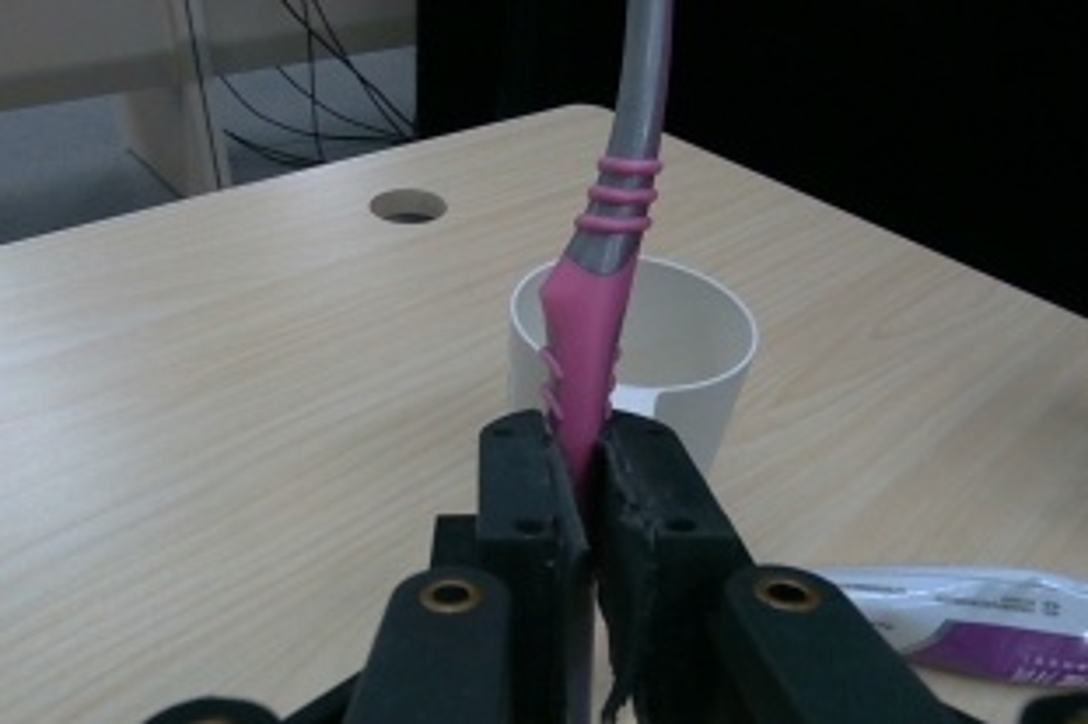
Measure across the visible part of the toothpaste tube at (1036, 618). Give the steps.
Real size: about 3.6 cm
Edges: (1030, 683), (1041, 575)
Apparent size = sqrt((1041 - 1030)^2 + (683 - 575)^2) = 109 px
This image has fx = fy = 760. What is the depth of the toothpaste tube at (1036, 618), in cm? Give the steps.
Depth = focal length * real size / apparent size = 760 * 3.6 / 109 = 25.1 cm
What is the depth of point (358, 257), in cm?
43.8
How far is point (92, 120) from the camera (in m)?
2.069
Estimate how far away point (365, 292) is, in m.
0.411
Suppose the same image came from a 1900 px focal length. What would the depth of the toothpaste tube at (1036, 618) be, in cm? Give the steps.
Depth = focal length * real size / apparent size = 1900 * 3.6 / 109 = 62.8 cm
